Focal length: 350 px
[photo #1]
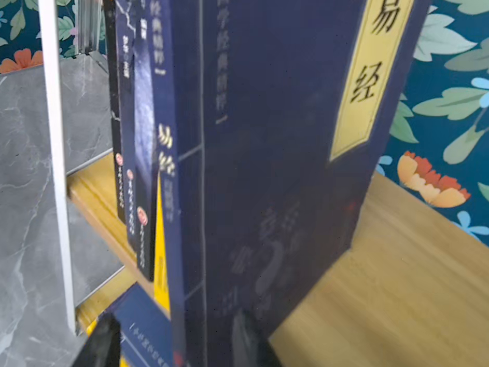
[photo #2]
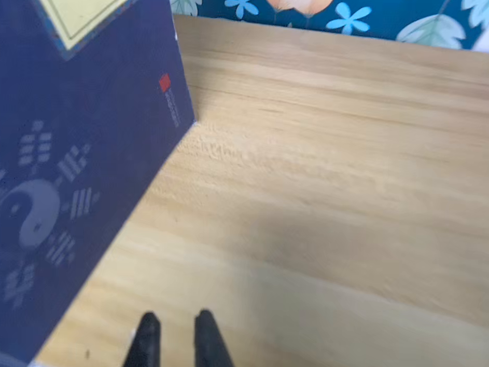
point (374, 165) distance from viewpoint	7.1 inches
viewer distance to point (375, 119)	7.6 inches
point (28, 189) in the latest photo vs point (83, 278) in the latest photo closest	Point (28, 189) in the latest photo
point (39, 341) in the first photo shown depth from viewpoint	12.9 inches
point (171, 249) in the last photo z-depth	6.0 inches
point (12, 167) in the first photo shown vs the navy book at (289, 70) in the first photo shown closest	The navy book at (289, 70) in the first photo shown
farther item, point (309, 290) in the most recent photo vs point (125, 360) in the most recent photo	Point (309, 290) in the most recent photo
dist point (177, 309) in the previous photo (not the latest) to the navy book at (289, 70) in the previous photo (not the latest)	3.2 inches
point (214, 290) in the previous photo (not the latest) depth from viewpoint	5.2 inches
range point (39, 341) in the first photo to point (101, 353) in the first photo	12.6 inches
